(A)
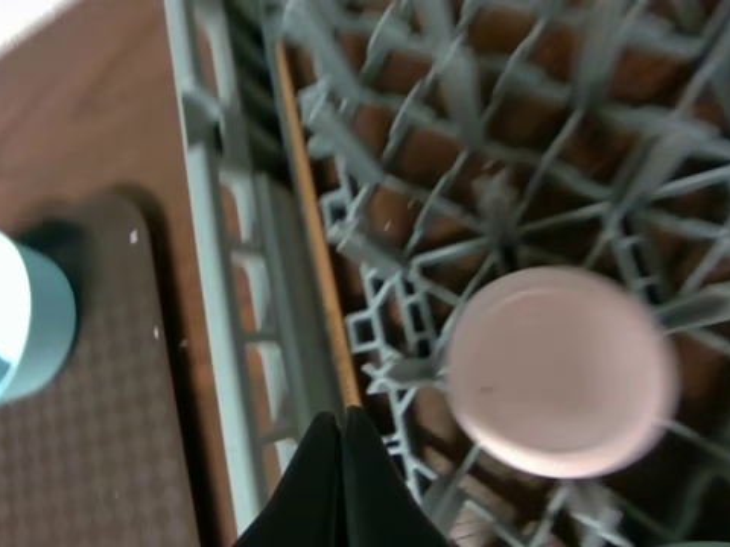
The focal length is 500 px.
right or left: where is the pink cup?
Right
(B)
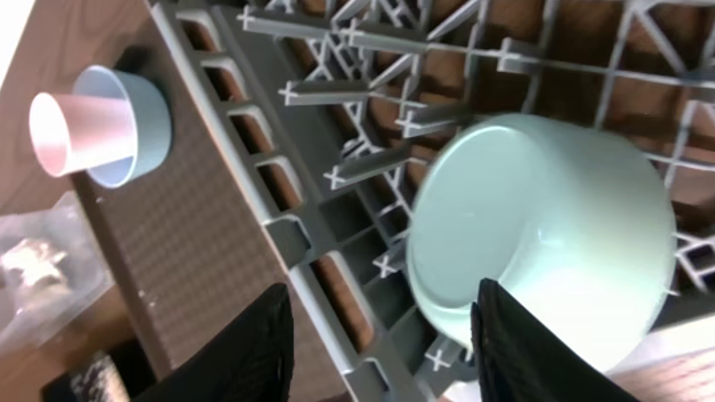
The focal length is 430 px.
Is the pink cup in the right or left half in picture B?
Left
